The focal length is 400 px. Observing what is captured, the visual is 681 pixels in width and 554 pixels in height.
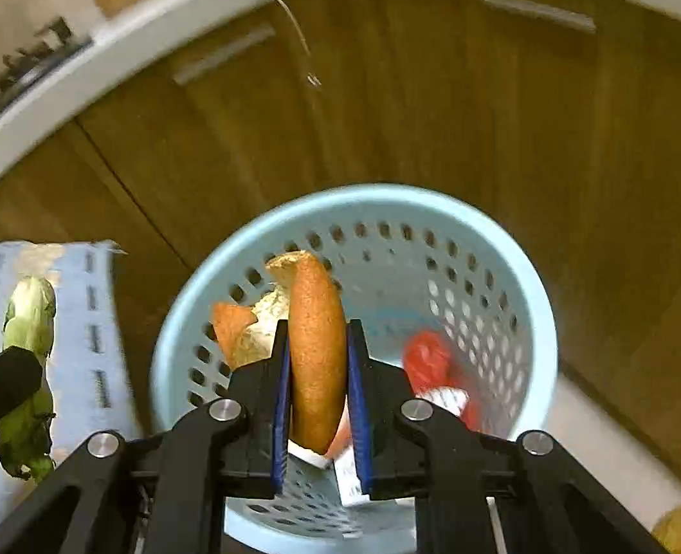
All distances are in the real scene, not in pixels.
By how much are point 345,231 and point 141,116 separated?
29.9 centimetres

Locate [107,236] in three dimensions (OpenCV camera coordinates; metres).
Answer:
(-0.320, -0.050, 0.475)

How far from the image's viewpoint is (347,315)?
0.41 meters

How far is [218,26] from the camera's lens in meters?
0.39

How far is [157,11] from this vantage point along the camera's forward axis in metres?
0.34

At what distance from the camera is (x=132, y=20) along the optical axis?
36.3cm

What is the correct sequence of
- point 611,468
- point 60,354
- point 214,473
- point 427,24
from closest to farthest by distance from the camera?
point 214,473
point 60,354
point 427,24
point 611,468

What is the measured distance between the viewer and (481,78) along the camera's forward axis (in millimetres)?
450

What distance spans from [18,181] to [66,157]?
0.236ft

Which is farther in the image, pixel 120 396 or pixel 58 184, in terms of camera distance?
pixel 58 184

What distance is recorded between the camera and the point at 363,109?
60.0cm

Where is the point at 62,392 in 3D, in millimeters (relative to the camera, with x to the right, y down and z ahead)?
(-167, 76, 191)

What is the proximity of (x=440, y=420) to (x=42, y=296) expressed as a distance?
143 millimetres

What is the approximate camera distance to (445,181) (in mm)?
691

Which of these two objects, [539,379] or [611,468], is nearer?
[539,379]

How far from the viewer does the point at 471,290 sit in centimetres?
30.6

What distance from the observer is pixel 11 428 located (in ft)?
0.32

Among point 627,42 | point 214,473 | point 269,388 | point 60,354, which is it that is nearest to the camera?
point 214,473

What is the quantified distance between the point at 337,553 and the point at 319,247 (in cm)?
24.9

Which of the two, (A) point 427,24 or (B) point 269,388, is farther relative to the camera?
(A) point 427,24

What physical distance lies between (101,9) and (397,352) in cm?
95.1

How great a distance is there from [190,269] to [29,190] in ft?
0.92

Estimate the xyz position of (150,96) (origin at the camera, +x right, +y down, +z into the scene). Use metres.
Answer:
(-0.229, -0.213, 0.401)
